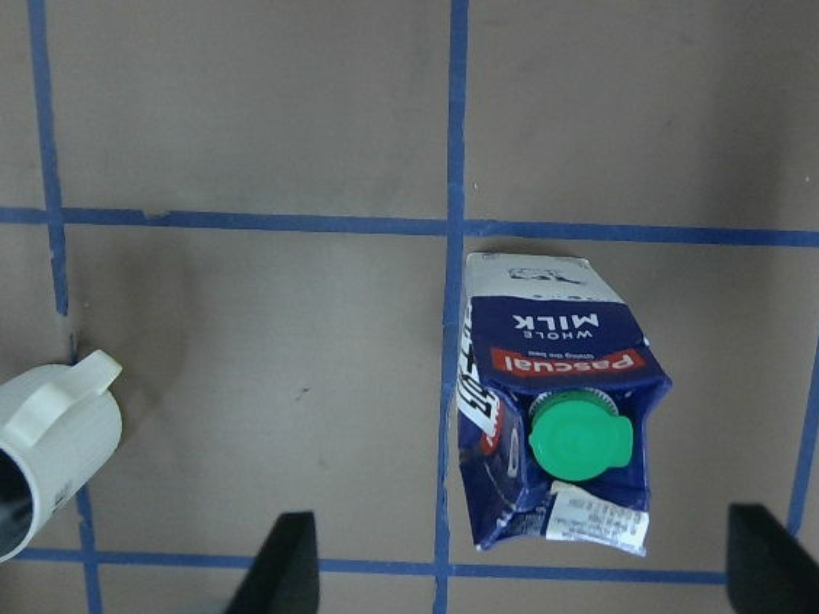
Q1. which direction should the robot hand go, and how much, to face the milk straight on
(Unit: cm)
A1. 2.0 cm to the right, then 0.4 cm up.

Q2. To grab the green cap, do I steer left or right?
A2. Right.

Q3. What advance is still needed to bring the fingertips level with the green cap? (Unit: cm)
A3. Approximately 7.4 cm.

